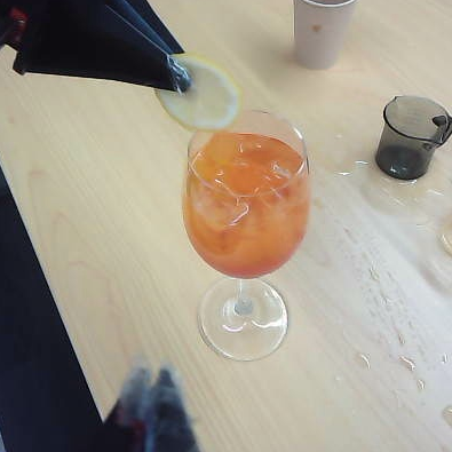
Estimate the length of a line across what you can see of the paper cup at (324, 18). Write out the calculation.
Real size: about 6.0 cm
Edges: (294, 18), (349, 18)
Size in pixels = 349 - 294 = 55 px
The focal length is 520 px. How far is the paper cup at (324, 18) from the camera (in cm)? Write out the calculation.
Depth = focal length * real size / size in pixels = 520 * 6.0 / 55 = 56.7 cm
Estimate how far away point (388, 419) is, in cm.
37.3
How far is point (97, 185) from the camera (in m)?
0.529
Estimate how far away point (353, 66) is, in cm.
62.8
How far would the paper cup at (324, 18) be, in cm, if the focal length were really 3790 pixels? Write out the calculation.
Depth = focal length * real size / size in pixels = 3790 * 6.0 / 55 = 413.5 cm
